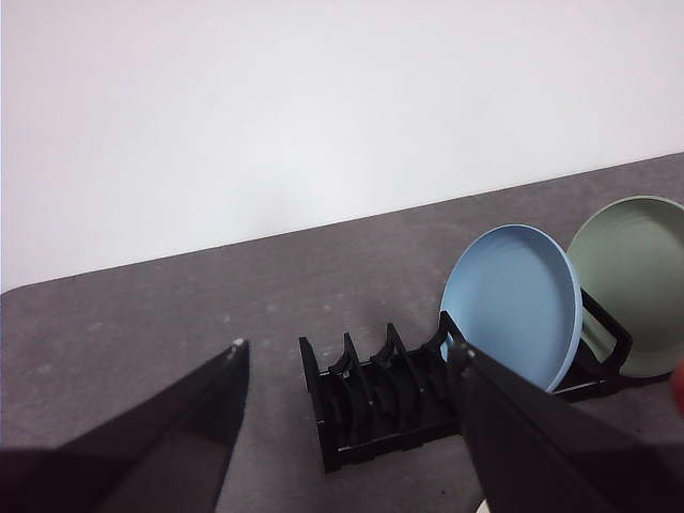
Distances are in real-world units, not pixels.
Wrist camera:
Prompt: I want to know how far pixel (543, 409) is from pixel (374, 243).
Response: roughly 74.7 cm

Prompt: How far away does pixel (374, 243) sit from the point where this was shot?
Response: roughly 83.5 cm

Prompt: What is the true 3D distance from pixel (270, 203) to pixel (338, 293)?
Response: roughly 22.7 cm

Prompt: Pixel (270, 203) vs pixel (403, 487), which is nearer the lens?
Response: pixel (403, 487)

